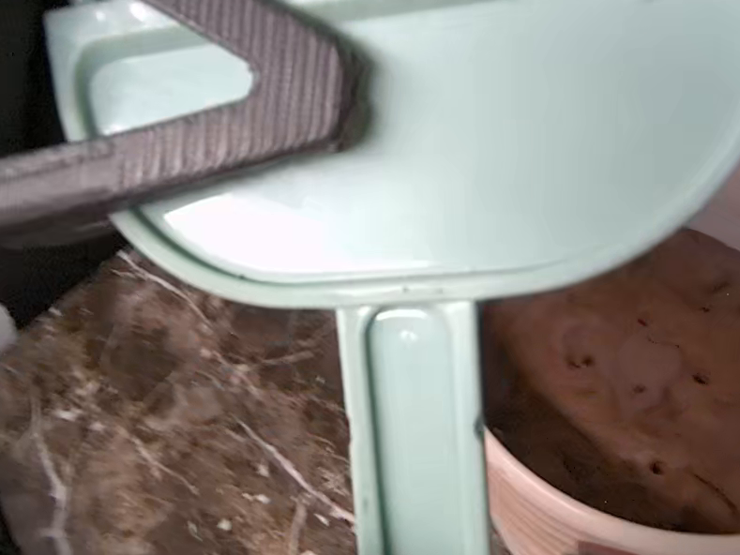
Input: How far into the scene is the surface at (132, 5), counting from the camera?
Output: 0.097 meters
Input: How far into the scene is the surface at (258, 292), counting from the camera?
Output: 0.104 meters
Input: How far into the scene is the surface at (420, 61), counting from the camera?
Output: 0.096 meters
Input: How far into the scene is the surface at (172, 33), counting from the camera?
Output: 0.097 meters
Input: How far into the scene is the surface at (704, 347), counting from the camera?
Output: 0.327 meters
